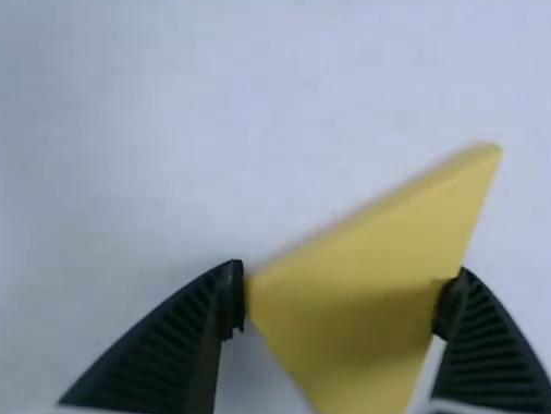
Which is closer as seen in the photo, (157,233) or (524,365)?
(524,365)

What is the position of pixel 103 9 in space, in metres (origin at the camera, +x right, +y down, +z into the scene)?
(-0.038, -0.044, 0.111)

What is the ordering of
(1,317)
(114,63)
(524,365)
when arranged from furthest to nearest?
(1,317) > (114,63) > (524,365)

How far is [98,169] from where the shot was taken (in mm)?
125

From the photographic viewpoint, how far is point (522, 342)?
0.306 ft

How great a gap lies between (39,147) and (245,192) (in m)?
0.05

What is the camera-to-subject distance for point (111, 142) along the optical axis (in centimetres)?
12.1

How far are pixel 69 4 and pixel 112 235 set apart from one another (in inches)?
2.23

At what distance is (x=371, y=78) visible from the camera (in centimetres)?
10.9

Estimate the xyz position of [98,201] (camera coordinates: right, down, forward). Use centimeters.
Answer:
(-4.5, -0.2, 12.8)

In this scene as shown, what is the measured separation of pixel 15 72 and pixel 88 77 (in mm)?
18

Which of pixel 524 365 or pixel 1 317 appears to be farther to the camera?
pixel 1 317

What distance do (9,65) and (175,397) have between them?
86 millimetres

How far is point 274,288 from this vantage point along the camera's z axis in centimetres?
13.1

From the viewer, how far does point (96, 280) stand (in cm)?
13.7

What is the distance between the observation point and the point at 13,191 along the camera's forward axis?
0.425 ft

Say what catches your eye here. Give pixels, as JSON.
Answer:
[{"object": "yellow triangle", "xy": [372, 296]}]

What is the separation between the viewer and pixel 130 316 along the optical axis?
140 millimetres
